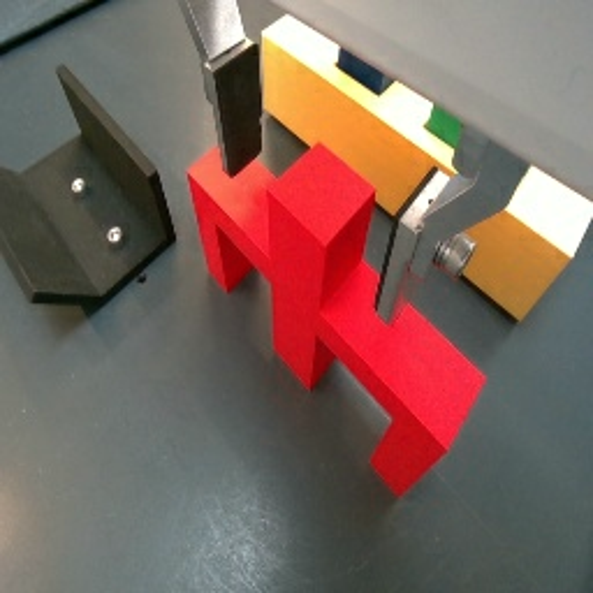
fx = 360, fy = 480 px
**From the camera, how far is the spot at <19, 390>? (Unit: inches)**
Maybe 8.2 inches.

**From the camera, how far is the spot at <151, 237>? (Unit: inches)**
Maybe 9.8 inches.

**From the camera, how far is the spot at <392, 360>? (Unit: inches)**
Maybe 5.7 inches.

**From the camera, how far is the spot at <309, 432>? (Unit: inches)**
Maybe 7.9 inches.

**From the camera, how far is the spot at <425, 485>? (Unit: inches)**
Maybe 7.4 inches.

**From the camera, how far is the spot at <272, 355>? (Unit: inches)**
Maybe 8.6 inches.

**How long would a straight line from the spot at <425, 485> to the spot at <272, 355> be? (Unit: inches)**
My estimate is 3.9 inches.

